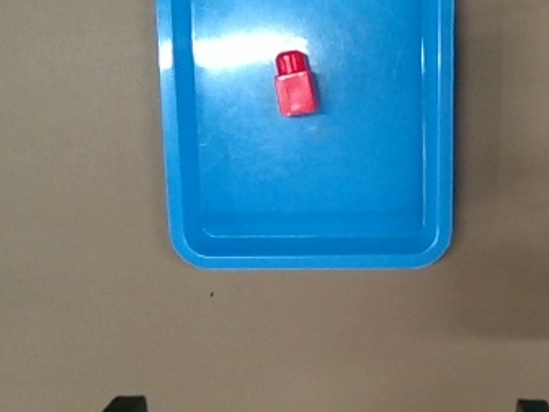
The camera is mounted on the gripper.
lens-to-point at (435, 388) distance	63 centimeters
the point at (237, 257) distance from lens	61 centimeters
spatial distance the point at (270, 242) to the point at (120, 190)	15 centimeters
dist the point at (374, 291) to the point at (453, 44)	25 centimeters
